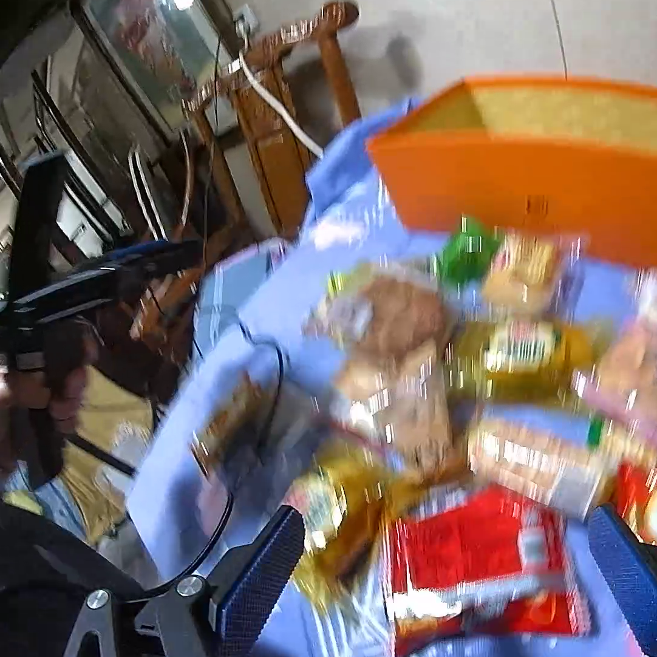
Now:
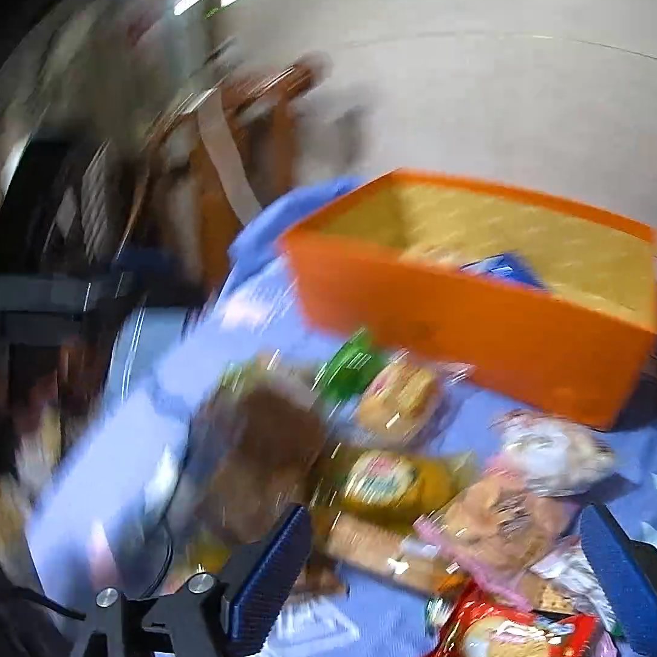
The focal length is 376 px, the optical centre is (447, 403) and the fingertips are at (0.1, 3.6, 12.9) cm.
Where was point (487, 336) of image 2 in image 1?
[600, 203]
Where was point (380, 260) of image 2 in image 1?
[477, 142]
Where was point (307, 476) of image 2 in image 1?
[442, 357]
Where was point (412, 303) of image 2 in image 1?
[517, 181]
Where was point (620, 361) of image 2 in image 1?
out of view
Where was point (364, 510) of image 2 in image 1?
[509, 381]
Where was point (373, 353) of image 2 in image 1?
[486, 236]
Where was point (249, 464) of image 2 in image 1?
[376, 356]
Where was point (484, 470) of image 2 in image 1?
[620, 334]
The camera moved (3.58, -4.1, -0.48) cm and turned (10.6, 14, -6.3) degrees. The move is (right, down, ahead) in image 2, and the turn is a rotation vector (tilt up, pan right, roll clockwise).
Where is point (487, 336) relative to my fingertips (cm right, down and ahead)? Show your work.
In image 1: (600, 203)
Lens distortion: too large to triangulate
Estimated depth ≈ 28.8 cm
Right of the camera ≈ 3.2 cm
Down from the camera ≈ -5.3 cm
From the fingertips = (right, down, depth) - fingertips = (3.2, -5.3, 28.8) - (0.1, 3.6, 12.9) = (3.1, -8.9, 15.9) cm
If I closed now, would that point be between the fingertips? no
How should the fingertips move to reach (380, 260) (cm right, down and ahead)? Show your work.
In image 1: (477, 142)
Lens distortion: too large to triangulate
Estimated depth ≈ 27.7 cm
Right of the camera ≈ -5.3 cm
Down from the camera ≈ -11.3 cm
From the fingertips = (right, down, depth) - fingertips = (-5.3, -11.3, 27.7) - (0.1, 3.6, 12.9) = (-5.4, -14.9, 14.8) cm
If I closed now, would that point be between the fingertips? no
